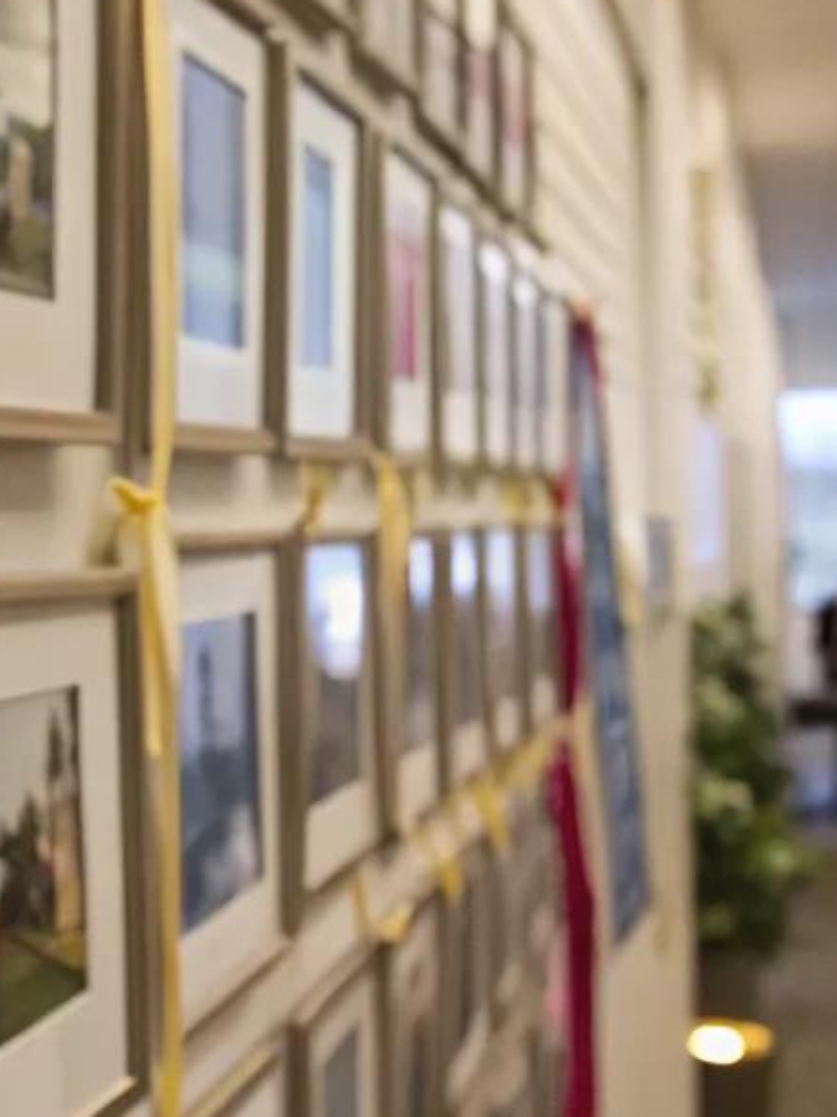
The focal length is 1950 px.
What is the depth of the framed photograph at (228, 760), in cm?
108.2
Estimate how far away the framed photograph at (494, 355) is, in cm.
202.7
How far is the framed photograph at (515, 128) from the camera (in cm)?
217.2
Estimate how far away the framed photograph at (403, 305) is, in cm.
159.3
